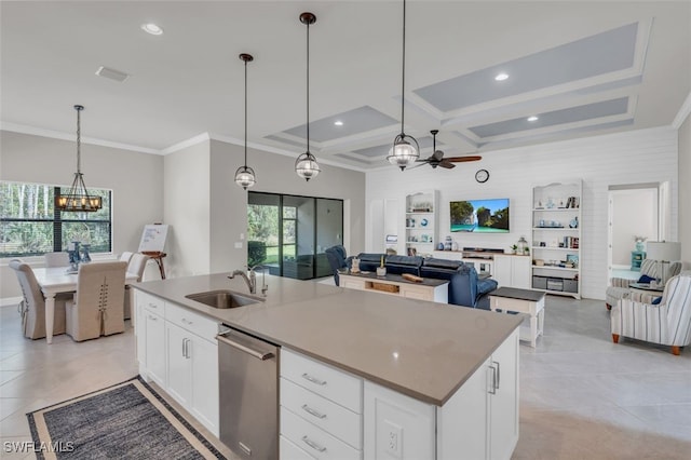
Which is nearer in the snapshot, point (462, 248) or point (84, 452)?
point (84, 452)

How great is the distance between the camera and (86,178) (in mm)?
6297

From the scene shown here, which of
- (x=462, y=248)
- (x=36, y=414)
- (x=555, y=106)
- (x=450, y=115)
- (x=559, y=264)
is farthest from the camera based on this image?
(x=462, y=248)

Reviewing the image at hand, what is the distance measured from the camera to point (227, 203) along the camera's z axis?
20.7 ft

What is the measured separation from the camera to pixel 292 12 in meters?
2.64

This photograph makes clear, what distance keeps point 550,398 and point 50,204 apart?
8.03 m

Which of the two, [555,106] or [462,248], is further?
[462,248]

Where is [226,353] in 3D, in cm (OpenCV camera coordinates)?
(-71, 74, 197)

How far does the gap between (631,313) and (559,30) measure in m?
3.20

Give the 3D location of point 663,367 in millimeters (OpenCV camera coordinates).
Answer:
(3202, 1386, 3336)

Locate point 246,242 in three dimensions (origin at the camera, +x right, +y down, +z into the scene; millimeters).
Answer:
(-2000, 251, 6707)

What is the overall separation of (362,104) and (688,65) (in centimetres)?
351

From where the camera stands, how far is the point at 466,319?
2.00 metres

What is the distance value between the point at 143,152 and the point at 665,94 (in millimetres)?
8890

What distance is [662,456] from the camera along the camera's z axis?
209 cm

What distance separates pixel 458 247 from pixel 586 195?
8.96 ft

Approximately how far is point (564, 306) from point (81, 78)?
7779mm

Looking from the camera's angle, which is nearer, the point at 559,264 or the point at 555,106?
the point at 555,106

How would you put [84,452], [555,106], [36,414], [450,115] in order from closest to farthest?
1. [84,452]
2. [36,414]
3. [555,106]
4. [450,115]

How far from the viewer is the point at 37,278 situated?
4.37 metres

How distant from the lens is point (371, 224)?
379 inches

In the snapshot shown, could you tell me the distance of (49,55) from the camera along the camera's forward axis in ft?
10.9

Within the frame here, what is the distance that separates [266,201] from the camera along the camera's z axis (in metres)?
7.23
